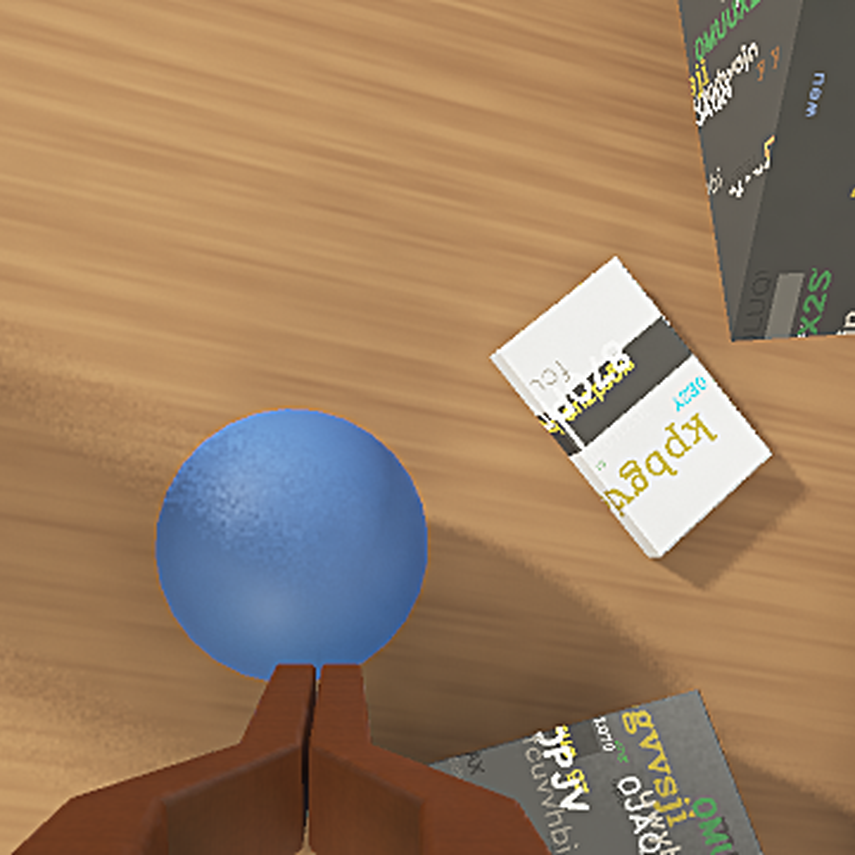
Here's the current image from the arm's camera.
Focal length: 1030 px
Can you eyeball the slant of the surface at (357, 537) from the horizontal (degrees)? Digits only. 20
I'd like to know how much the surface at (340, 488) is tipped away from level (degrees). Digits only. 23
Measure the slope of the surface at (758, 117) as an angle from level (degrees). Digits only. 90
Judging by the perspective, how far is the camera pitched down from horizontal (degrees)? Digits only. 74
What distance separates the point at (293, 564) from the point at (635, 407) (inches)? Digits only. 4.3
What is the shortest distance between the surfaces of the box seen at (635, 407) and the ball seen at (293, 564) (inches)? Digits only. 1.8
